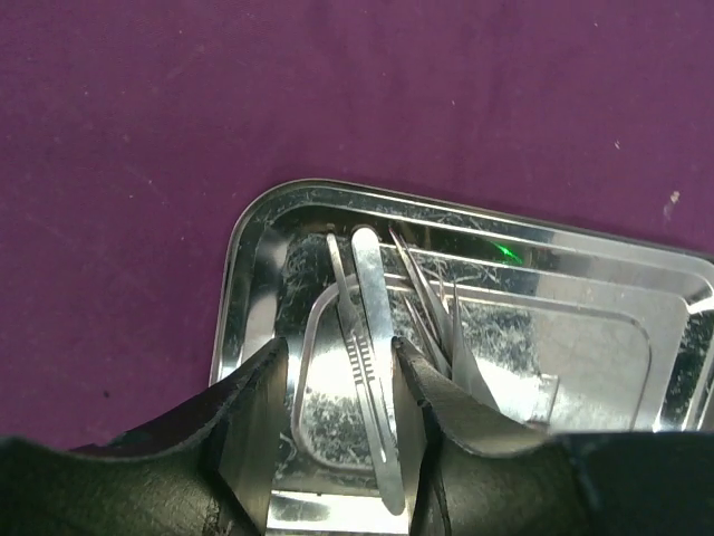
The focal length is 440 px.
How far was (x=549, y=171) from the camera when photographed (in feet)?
0.624

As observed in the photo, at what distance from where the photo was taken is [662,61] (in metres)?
0.190

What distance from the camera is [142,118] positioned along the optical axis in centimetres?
16.3

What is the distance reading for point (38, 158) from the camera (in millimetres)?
160

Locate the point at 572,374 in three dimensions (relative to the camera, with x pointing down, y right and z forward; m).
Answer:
(0.050, 0.101, 0.209)

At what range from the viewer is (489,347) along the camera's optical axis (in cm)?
20.0

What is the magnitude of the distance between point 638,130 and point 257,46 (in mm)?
169

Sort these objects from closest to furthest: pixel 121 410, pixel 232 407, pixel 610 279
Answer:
pixel 232 407 < pixel 121 410 < pixel 610 279

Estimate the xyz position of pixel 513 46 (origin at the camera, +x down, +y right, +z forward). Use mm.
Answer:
(-94, 62, 179)

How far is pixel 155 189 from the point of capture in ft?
0.551

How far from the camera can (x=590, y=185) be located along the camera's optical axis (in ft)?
0.638

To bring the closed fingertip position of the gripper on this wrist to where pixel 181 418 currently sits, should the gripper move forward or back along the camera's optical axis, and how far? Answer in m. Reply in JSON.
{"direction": "back", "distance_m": 0.066}

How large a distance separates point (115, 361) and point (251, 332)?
56 millimetres

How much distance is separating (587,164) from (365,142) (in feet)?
0.330

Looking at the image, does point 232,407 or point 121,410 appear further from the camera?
point 121,410

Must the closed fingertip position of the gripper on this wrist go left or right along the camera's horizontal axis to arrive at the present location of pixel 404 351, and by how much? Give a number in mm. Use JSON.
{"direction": "right", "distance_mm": 20}

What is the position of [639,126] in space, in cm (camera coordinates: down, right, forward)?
(-6.5, 12.4, 19.3)

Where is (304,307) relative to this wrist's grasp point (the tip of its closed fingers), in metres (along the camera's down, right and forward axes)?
(-0.009, -0.017, 0.035)

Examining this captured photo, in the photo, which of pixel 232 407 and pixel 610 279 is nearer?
pixel 232 407

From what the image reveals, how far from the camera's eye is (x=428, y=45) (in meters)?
0.174

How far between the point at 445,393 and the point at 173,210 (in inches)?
5.11

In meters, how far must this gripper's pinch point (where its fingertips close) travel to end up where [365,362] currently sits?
0.047

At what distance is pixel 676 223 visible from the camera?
204 millimetres

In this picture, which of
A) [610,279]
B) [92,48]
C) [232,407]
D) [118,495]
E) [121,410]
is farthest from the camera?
[610,279]

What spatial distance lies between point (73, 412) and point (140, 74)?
13.8 centimetres

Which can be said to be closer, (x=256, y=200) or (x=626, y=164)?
(x=256, y=200)

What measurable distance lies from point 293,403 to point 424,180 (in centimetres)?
11.1
